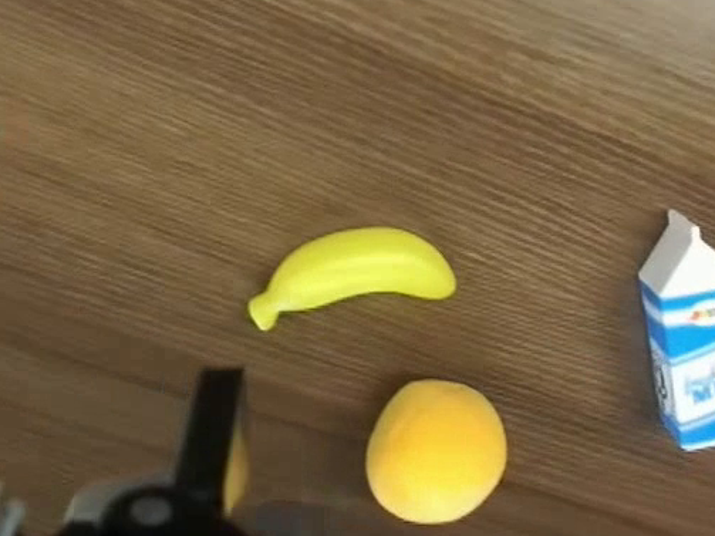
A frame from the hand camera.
(1) Estimate how far from the lens the point at (509, 67) is. (in centimeters) Round it. Just the number.
Solution: 50
(2) Estimate how far from the lens the point at (289, 238) is. (in centimeters) Round it. Just the number.
Solution: 51
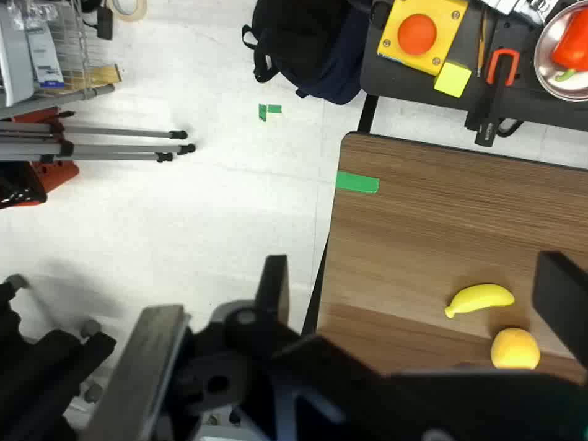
(3) Estimate how far from the lens the point at (249, 344) is. (in centimeters) Round it. Just the number.
Solution: 11
(4) Estimate how far from the lens the point at (183, 111) is. (in centimeters) Round it. Just the number.
Solution: 153
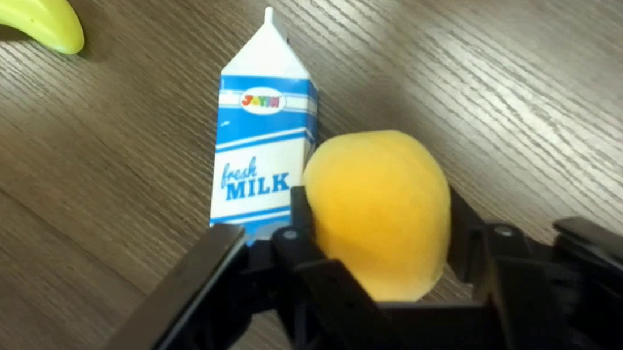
(5) Estimate how far from the lens the point at (183, 332) is. (in centimeters) Round it. Just the number.
Solution: 9
(6) Estimate how far from the lens the point at (179, 338) is. (in centimeters) Round it. Just the number.
Solution: 8
